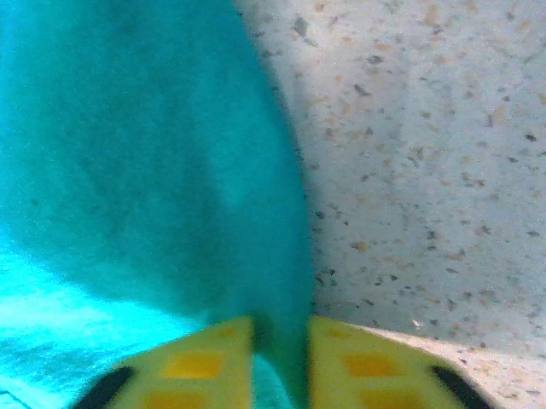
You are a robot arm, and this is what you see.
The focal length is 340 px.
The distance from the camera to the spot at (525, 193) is 8.0 cm.
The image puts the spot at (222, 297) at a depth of 9.5 cm.
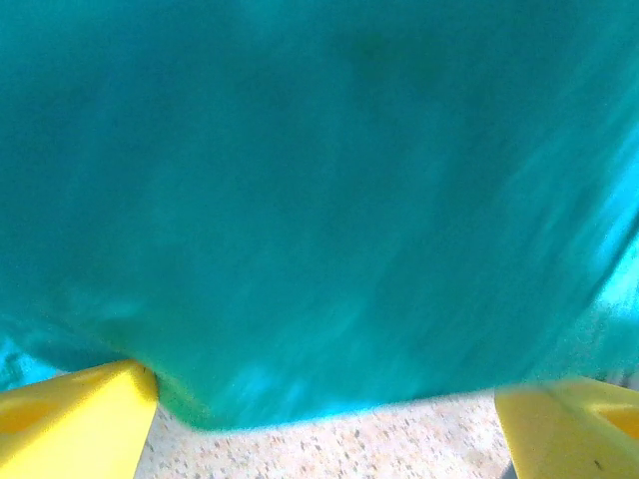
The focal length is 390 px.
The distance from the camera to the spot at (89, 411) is 7.0 cm.
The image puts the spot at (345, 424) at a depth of 28.4 cm.
